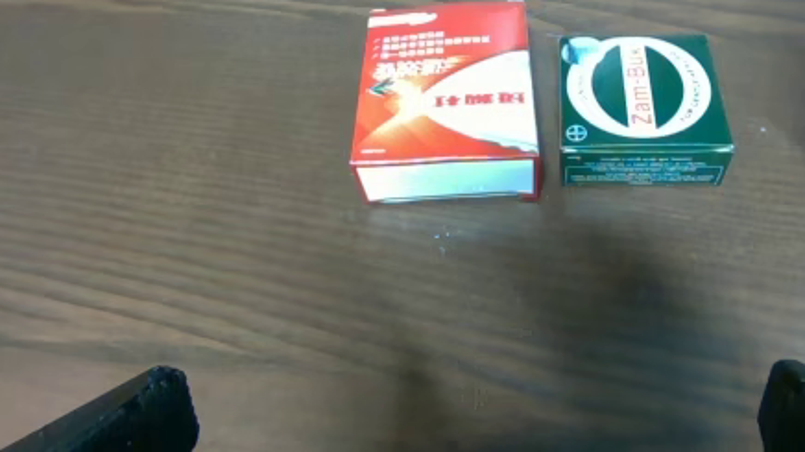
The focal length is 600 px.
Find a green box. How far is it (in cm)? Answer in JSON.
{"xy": [645, 124], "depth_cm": 22.6}
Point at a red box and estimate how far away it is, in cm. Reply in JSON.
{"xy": [447, 144], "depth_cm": 22.6}
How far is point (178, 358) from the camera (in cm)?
21.8
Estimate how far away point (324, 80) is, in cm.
29.4
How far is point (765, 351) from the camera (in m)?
0.198
